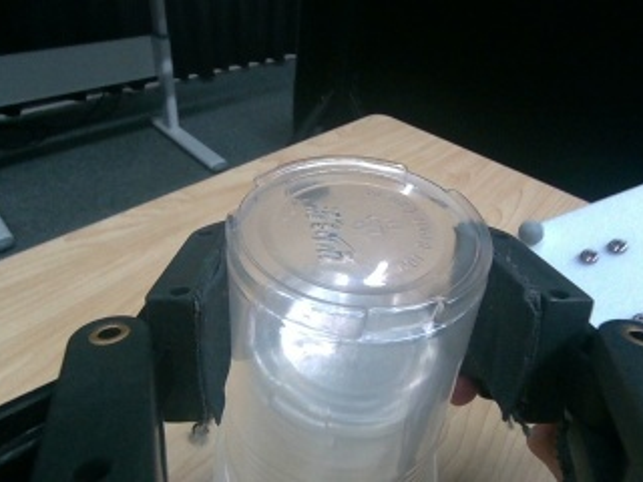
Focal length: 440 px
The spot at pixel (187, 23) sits 2.07 m from the camera.
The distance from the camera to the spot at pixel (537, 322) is 0.07 m.
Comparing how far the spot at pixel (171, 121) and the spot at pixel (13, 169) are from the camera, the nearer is the spot at pixel (13, 169).
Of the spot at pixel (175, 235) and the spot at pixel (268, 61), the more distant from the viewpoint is the spot at pixel (268, 61).
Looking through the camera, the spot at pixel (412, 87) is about 1.30 m away.
